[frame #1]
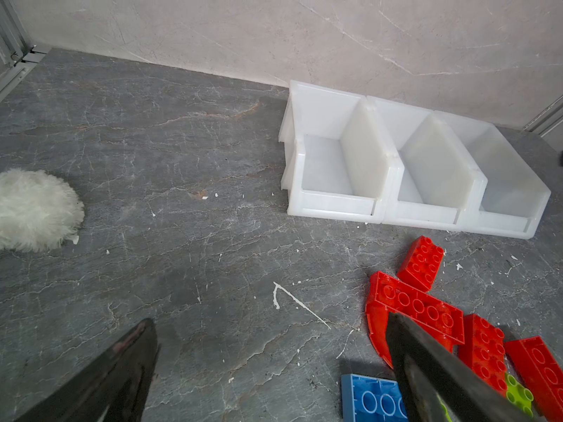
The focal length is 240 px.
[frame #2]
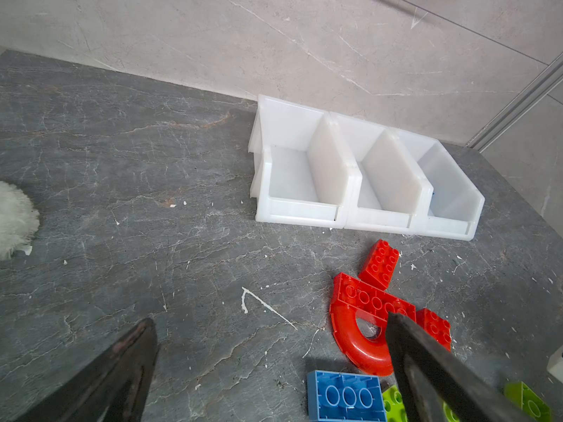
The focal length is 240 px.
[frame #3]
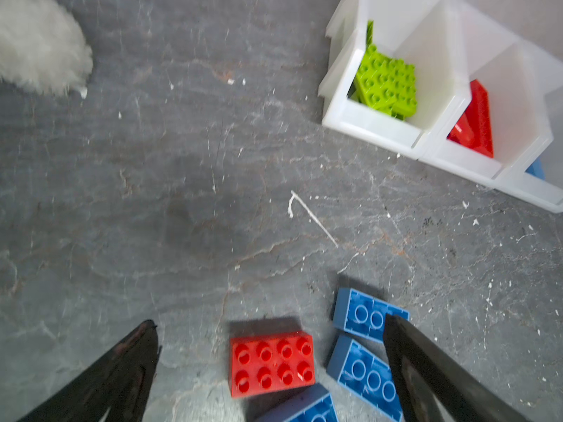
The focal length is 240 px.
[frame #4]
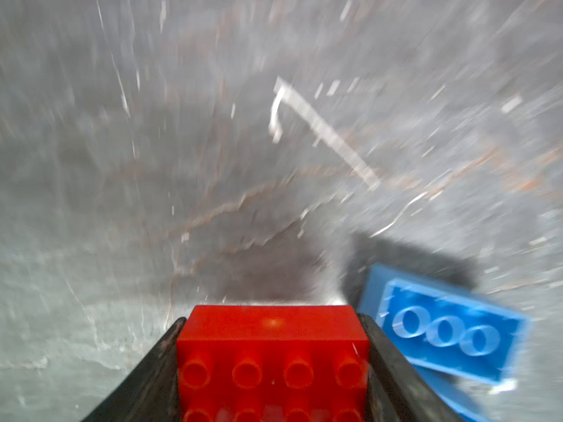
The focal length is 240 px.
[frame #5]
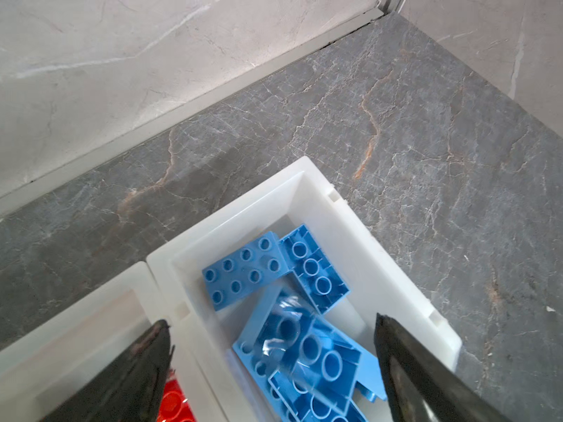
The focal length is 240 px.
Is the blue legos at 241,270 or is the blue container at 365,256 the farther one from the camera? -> the blue legos
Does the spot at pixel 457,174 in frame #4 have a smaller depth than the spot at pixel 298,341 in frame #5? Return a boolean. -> true
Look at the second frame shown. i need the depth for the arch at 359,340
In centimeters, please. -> 25.3cm
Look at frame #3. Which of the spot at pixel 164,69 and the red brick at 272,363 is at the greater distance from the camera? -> the spot at pixel 164,69
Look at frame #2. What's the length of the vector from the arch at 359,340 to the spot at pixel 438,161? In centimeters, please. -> 36.0cm
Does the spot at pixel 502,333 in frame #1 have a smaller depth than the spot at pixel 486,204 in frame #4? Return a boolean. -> false
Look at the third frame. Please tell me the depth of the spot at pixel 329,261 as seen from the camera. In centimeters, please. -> 23.4cm
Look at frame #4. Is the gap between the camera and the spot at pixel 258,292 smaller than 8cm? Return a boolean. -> false
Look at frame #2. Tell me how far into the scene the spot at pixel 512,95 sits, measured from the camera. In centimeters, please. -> 65.4cm
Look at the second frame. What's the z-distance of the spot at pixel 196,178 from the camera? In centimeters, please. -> 31.8cm
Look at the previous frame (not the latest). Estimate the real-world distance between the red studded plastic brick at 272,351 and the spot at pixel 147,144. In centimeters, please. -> 10.6cm
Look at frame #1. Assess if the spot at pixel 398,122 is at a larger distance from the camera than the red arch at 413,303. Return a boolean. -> true
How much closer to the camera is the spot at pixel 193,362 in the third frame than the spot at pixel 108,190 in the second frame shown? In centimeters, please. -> 8.9cm
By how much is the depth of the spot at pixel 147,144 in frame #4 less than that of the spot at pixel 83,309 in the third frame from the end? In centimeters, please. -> 4.9cm
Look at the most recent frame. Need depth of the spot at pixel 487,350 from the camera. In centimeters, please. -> 21.9cm
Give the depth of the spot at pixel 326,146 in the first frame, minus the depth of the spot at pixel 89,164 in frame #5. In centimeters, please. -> 15.5cm
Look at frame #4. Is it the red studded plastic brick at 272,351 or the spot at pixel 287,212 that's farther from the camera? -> the spot at pixel 287,212
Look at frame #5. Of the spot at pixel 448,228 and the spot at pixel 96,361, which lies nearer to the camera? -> the spot at pixel 96,361
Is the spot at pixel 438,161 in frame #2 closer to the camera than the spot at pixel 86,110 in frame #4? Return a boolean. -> false
